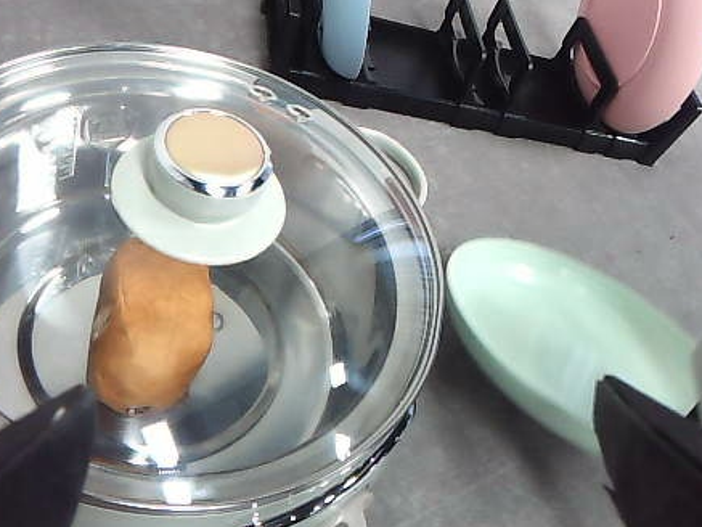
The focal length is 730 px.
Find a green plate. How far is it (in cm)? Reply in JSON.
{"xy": [548, 325], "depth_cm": 49.6}
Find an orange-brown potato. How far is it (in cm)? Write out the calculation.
Location: (151, 336)
Edge pixels: (95, 319), (210, 341)
Apparent size = sqrt((210 - 95)^2 + (341 - 319)^2) = 117 px
True size ≈ 5.5 cm
Depth = focal length * true size / apparent size = 730 * 5.5 / 117 = 34.3 cm
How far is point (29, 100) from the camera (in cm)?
35.1
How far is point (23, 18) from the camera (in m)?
0.58
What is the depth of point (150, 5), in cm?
64.5
